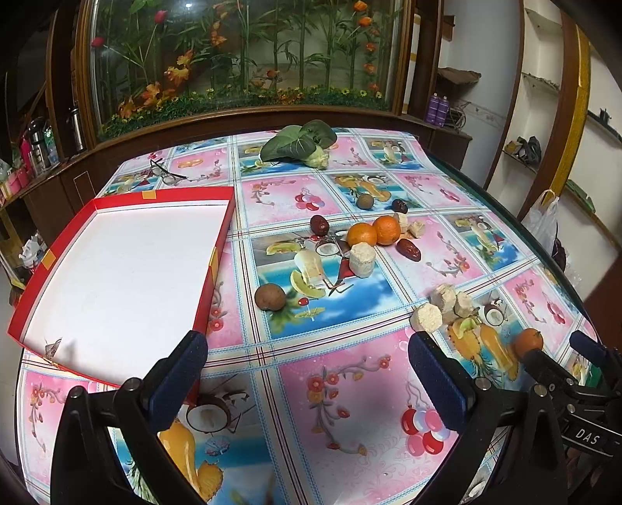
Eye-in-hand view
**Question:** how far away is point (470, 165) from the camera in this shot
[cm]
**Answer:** Approximately 125.7 cm.

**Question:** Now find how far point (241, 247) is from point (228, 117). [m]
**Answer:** Approximately 1.013 m.

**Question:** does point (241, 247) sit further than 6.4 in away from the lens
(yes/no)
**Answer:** Yes.

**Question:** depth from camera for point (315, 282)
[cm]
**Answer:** Approximately 21.4 cm.

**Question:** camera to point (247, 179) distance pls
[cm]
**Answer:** Approximately 35.2 cm.

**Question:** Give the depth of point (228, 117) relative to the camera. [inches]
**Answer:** Approximately 36.8 in.

